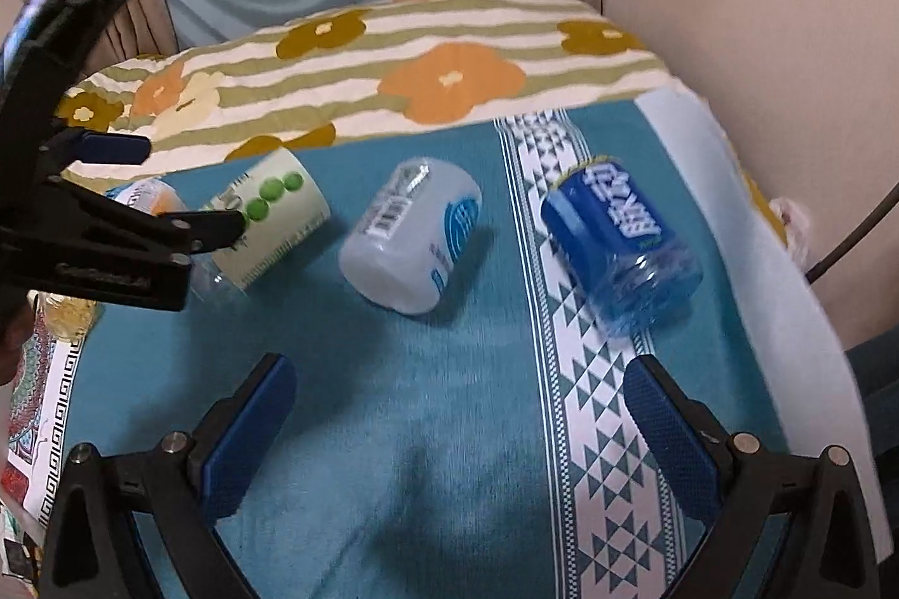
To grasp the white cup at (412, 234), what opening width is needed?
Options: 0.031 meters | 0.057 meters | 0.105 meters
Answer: 0.057 meters
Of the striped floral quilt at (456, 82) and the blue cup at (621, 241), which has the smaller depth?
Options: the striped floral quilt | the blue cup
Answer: the blue cup
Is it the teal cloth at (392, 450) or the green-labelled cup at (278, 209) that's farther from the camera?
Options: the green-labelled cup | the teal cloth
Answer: the green-labelled cup
